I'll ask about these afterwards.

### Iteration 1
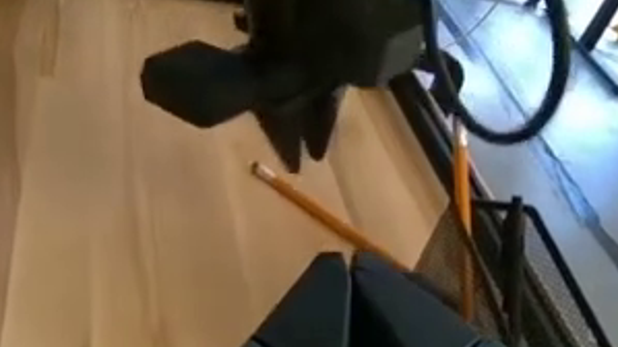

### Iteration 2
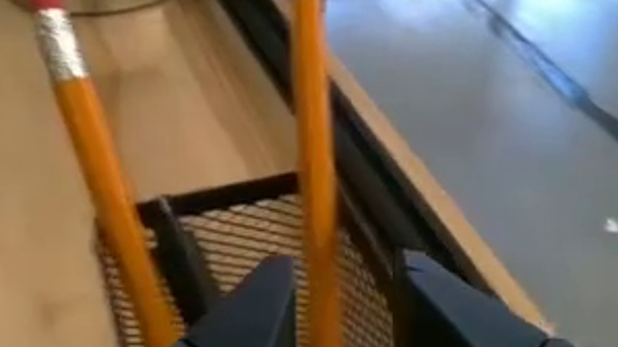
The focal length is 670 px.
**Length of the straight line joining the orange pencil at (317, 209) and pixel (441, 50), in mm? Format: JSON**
{"value_mm": 2002}

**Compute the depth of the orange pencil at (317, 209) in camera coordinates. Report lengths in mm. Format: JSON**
{"value_mm": 119}

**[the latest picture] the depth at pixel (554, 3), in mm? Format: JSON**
{"value_mm": 2357}

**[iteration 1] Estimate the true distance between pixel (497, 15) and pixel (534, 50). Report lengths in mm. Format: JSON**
{"value_mm": 313}

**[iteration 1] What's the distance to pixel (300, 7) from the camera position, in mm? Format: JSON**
{"value_mm": 336}

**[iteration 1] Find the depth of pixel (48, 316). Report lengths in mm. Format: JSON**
{"value_mm": 350}

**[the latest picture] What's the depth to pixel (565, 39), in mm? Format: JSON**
{"value_mm": 2162}

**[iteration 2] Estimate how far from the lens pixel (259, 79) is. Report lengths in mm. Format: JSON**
{"value_mm": 360}

